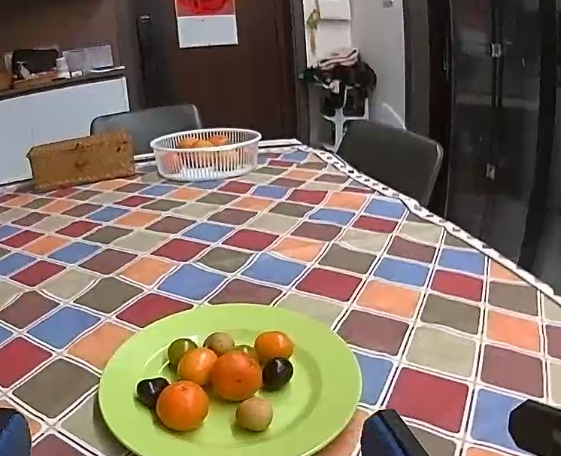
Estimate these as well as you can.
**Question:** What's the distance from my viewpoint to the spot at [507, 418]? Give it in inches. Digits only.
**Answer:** 13.5

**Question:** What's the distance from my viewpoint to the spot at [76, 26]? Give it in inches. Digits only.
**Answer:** 79.3

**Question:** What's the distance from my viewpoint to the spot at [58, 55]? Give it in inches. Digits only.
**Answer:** 77.9

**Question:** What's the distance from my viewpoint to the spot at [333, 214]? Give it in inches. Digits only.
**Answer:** 31.4

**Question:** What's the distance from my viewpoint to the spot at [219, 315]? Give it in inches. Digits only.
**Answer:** 18.2

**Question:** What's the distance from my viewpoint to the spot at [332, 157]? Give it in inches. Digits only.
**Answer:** 45.2

